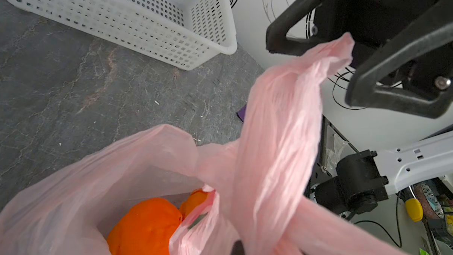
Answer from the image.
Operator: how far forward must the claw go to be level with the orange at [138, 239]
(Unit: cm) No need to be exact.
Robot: 10cm
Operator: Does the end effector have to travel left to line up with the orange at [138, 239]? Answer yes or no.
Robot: yes
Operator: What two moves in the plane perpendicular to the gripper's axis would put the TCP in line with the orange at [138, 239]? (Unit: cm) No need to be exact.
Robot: left: 10cm and down: 13cm
